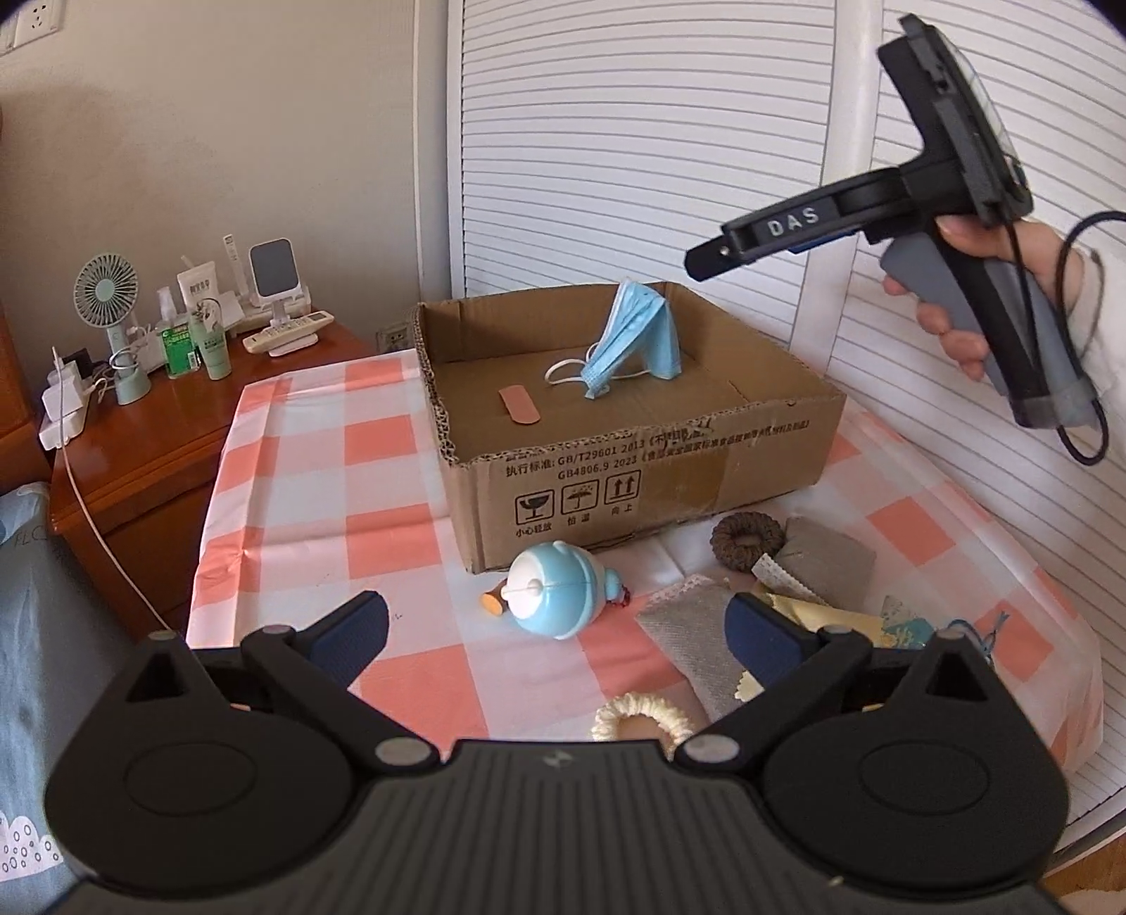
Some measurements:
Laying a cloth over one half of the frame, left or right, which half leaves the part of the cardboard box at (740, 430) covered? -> Right
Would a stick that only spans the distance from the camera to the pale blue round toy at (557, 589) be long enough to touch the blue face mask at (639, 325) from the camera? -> No
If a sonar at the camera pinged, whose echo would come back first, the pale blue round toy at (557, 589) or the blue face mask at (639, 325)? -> The pale blue round toy
